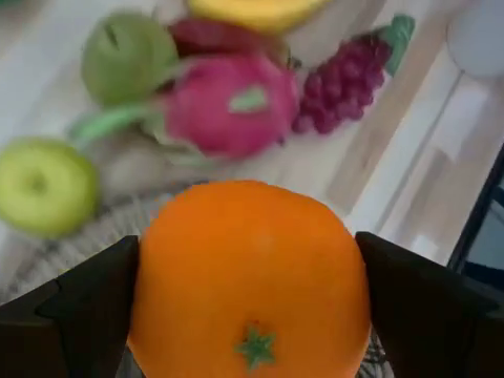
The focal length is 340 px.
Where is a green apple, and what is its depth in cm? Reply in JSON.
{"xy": [42, 192], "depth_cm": 22.8}
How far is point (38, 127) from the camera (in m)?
0.29
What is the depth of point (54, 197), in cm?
23.0
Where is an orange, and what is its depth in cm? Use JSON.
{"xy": [252, 310], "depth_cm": 8.1}
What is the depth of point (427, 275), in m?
0.07
